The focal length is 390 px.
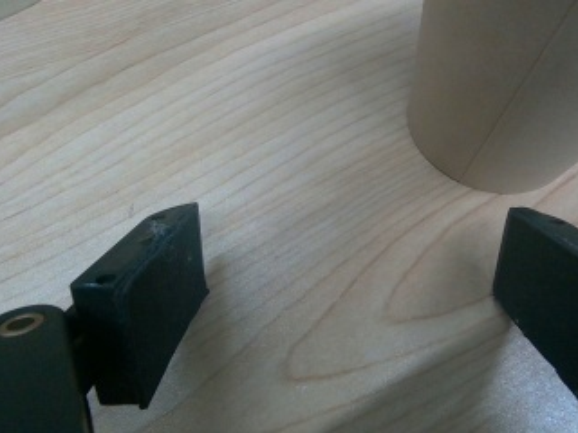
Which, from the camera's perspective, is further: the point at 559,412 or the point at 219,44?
the point at 219,44

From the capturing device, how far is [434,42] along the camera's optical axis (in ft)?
0.30

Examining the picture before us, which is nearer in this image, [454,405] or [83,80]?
[454,405]

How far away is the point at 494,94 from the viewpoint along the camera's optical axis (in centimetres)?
8.2

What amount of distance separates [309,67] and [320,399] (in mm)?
106

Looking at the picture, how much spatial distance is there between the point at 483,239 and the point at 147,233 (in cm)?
8.5

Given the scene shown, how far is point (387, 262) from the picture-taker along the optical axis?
0.339 feet

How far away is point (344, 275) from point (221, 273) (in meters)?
0.03

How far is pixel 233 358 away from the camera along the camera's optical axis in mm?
94

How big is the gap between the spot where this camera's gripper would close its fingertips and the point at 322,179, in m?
0.02

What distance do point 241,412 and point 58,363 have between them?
0.155ft

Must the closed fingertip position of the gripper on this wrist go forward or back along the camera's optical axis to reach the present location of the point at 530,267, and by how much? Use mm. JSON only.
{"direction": "back", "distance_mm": 37}

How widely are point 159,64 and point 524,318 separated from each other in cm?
13.7

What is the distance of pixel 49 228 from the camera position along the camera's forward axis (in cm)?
11.3

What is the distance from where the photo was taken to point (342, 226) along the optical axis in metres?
0.11

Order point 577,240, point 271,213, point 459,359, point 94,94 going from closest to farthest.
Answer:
point 577,240, point 459,359, point 271,213, point 94,94

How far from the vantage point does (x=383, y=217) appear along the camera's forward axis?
0.11 metres

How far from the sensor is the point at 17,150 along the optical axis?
0.415ft

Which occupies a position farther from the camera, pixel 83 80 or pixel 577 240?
pixel 83 80

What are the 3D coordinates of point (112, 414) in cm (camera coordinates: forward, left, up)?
(8.5, 3.7, -4.2)

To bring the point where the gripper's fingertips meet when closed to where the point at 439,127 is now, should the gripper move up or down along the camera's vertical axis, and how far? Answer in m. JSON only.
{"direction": "up", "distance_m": 0.032}

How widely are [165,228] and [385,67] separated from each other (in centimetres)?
9.9

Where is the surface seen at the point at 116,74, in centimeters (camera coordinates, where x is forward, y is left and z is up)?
(14.0, 6.0, 5.0)

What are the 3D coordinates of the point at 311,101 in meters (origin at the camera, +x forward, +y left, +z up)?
(0.131, -0.008, 0.038)

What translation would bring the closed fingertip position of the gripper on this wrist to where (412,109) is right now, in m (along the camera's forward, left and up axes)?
(0.004, -0.021, 0.040)

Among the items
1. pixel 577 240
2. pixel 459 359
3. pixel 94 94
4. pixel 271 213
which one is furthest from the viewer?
pixel 94 94

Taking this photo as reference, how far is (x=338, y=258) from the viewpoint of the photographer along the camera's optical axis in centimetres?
10.5
